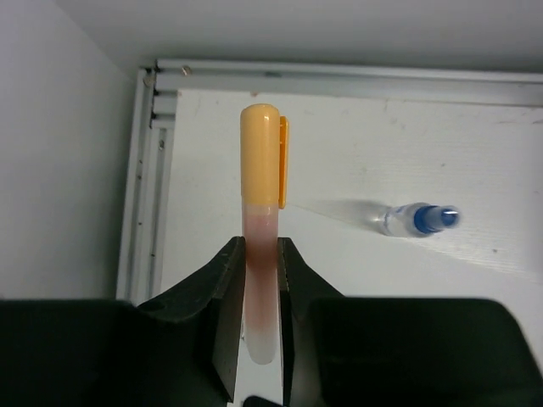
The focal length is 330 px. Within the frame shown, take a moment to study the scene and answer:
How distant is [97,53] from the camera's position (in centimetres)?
42.5

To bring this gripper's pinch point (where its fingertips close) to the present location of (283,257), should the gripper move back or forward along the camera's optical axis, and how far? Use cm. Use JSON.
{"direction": "back", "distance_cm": 3.4}

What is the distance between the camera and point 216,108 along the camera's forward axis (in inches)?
14.90

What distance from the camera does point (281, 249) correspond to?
0.411 ft

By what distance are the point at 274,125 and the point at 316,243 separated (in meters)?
0.247

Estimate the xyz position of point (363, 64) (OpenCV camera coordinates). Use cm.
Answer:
(10.9, -17.5, 40.2)

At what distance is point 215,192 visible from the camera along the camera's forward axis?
37.0 centimetres

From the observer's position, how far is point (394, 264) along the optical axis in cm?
35.7

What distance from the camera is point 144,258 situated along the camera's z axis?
377 mm

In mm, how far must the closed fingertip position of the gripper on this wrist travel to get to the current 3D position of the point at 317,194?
225

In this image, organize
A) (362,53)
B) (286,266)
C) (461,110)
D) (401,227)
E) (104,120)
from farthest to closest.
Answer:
(104,120)
(362,53)
(461,110)
(401,227)
(286,266)

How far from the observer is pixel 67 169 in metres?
0.382

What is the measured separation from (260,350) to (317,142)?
0.864ft

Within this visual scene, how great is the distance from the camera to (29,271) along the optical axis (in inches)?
13.15

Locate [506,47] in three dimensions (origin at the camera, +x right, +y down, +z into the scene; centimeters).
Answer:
(26.4, -18.1, 37.1)

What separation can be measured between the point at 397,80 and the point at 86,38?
1.240 ft

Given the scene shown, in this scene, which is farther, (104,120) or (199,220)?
(104,120)

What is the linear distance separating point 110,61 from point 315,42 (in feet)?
0.921

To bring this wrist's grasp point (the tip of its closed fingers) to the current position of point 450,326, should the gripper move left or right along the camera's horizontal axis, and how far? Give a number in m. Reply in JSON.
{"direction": "right", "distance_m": 0.023}

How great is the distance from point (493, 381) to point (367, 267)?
34.2cm

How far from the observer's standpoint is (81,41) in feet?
1.282

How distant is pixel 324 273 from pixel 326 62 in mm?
265

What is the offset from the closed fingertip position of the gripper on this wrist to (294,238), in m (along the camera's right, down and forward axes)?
(0.029, 0.017, 0.213)

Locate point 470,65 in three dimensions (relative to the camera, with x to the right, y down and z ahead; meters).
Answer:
(0.246, -0.178, 0.409)

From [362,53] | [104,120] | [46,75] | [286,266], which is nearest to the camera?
[286,266]

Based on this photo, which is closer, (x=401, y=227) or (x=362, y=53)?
(x=401, y=227)

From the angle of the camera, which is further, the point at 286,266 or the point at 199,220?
the point at 199,220
